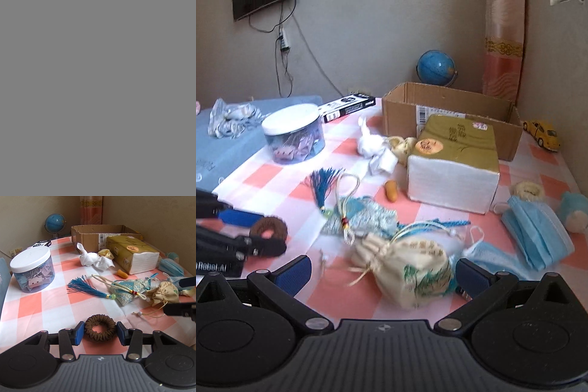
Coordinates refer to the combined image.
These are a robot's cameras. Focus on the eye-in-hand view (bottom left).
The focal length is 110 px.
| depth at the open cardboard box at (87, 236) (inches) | 11.7 |
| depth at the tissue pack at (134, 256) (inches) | 9.0 |
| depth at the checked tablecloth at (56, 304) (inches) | 7.9 |
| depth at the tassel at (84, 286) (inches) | 9.1 |
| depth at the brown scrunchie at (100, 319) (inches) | 6.1 |
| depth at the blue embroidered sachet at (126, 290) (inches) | 7.8 |
